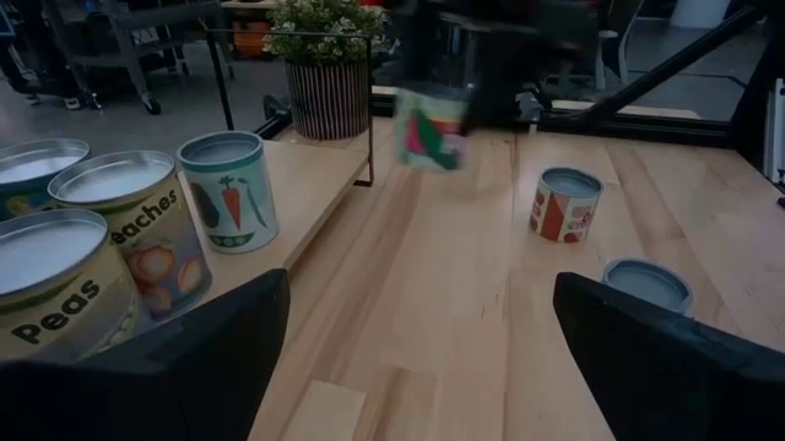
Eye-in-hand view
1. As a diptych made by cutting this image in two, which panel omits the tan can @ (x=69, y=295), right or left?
Right
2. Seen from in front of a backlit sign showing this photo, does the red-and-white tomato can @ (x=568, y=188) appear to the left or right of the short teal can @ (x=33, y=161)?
Right
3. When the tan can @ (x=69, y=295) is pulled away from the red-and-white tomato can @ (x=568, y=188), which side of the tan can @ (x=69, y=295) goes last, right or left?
Right
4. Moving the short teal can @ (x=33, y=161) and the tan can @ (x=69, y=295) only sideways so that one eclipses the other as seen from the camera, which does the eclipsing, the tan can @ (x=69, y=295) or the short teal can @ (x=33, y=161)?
The tan can
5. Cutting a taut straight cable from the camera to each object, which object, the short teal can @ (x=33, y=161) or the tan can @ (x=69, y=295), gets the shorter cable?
The tan can
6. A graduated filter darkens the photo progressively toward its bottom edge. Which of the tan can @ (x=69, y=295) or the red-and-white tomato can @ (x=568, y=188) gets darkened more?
The tan can
